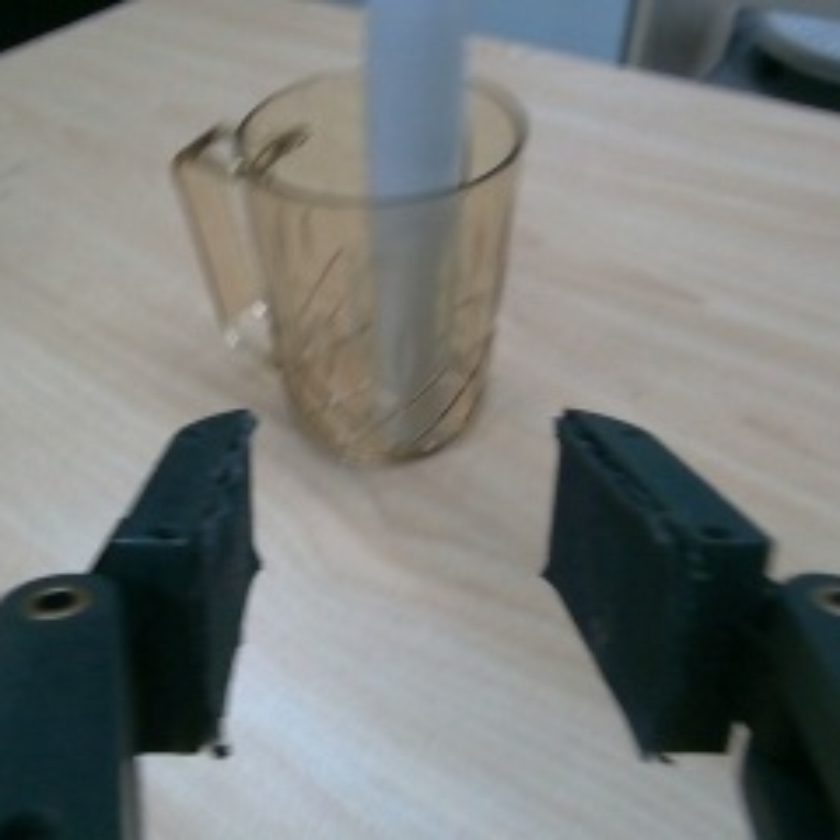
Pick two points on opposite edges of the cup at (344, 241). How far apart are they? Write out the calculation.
True size ≈ 11.6 cm
Edge pixels: (332, 449), (354, 75)
Apparent size = sqrt((354 - 332)^2 + (449 - 75)^2) = 375 px
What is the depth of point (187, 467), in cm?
8.6
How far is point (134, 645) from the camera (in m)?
0.073
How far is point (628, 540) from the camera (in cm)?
7.8
